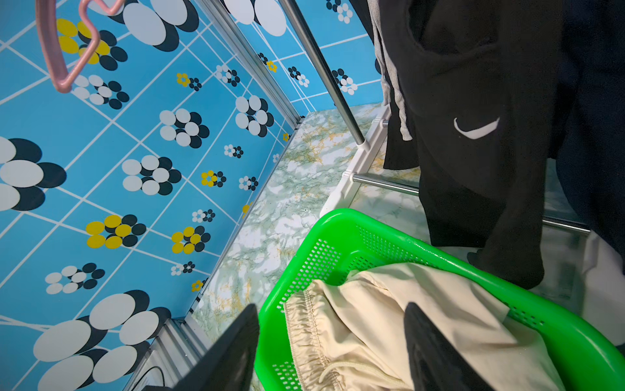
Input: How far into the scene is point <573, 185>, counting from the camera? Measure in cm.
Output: ~25.5 cm.
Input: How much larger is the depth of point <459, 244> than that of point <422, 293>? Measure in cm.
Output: ~10.3 cm.
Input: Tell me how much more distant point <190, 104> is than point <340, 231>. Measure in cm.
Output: ~20.6 cm.
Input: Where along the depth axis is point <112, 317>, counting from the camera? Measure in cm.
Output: ~53.3 cm.
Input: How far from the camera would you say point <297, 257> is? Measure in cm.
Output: ~38.0 cm.
